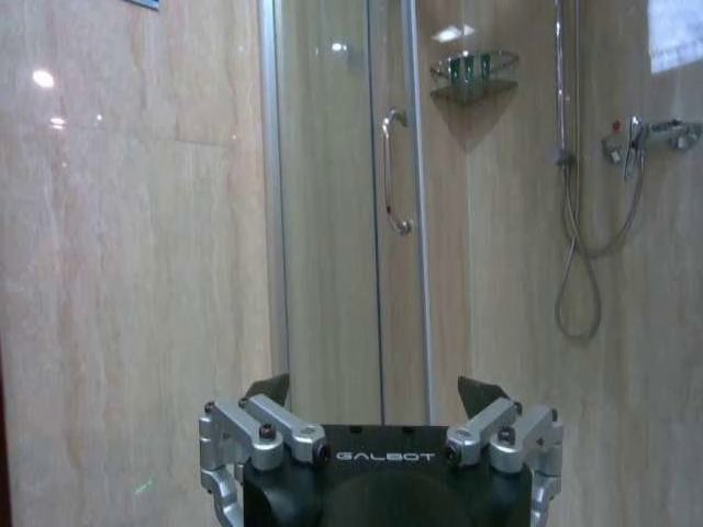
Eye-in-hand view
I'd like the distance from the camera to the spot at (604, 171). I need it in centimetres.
105.5 centimetres.
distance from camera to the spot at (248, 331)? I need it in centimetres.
88.1 centimetres.
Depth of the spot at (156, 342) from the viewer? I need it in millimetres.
765 millimetres.
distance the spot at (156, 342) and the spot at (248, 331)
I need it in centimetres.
20.0 centimetres.
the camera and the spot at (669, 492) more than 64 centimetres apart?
Yep.
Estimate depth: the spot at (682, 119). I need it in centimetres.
91.6 centimetres.
